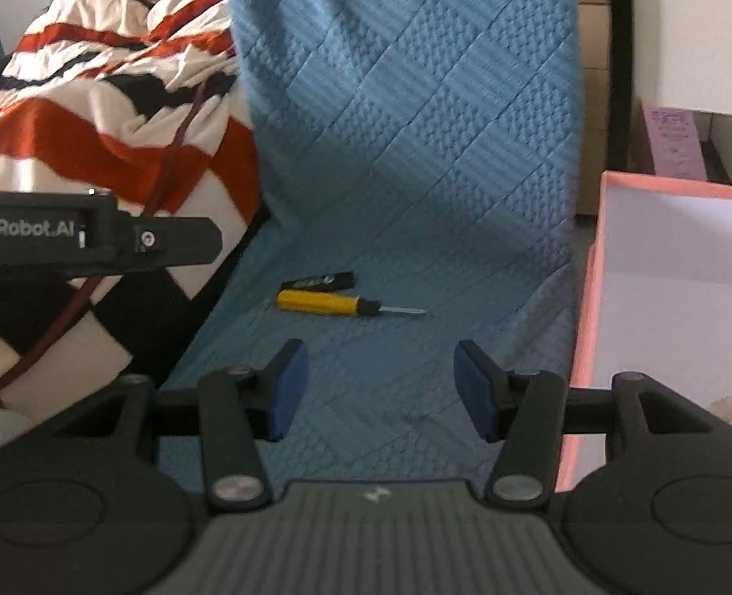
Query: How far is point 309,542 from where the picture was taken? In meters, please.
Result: Estimated at 0.051 meters.
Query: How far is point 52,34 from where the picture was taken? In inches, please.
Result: 42.4 inches, roughly.
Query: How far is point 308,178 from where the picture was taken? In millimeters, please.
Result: Somewhere near 482 millimeters.
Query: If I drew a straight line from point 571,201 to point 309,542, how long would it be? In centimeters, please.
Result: Looks like 39.2 centimeters.
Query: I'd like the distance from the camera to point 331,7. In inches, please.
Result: 14.7 inches, roughly.
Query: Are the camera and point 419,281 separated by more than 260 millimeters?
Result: Yes.
